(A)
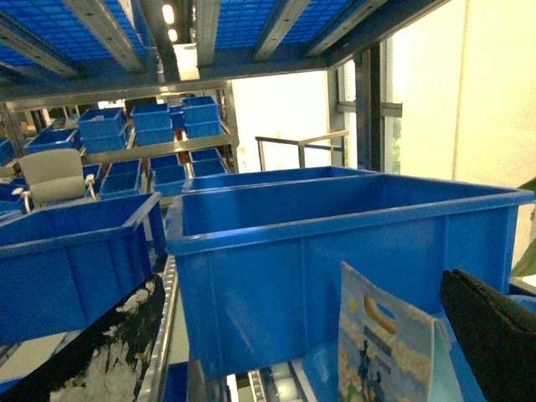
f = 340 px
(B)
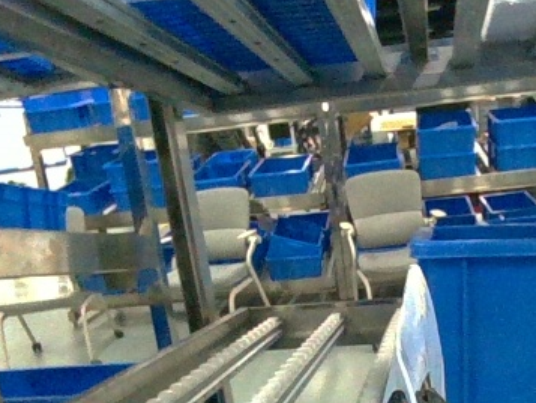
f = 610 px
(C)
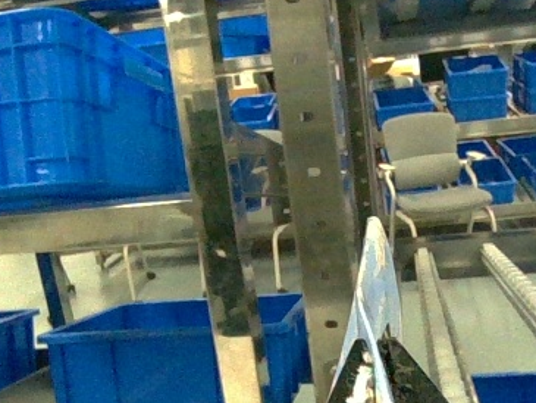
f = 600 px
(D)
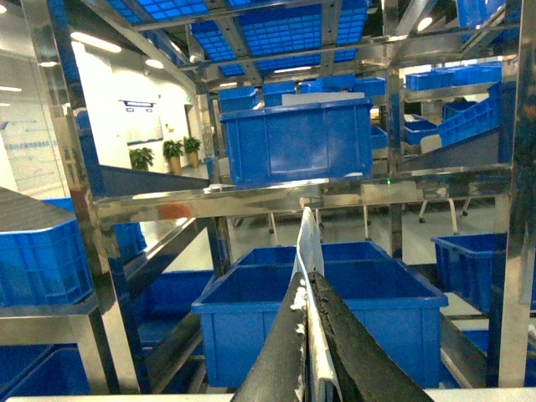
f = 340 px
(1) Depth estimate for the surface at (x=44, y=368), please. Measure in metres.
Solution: Roughly 1.035 meters
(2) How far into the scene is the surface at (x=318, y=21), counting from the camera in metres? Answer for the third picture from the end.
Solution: Roughly 0.938 meters
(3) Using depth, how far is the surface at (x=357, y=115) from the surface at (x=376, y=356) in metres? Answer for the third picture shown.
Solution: Roughly 1.028 meters
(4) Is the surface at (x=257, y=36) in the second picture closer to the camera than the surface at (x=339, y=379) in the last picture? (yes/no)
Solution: No
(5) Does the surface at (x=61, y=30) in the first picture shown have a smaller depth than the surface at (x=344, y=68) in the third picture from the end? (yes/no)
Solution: Yes
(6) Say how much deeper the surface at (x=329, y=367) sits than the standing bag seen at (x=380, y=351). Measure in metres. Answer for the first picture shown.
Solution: Roughly 0.114 meters
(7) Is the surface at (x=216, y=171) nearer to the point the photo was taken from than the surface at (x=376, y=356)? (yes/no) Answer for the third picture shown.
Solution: No
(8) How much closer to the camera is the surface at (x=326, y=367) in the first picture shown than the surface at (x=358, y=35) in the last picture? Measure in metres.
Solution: 0.536 meters
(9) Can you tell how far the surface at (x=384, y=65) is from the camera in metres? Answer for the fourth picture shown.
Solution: Roughly 1.068 meters
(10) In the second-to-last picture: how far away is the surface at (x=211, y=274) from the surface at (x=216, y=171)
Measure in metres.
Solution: Roughly 0.095 meters
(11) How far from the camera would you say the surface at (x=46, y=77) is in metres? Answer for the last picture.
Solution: Roughly 0.484 meters
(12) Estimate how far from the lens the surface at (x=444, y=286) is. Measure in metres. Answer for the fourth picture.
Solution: Roughly 1.172 meters
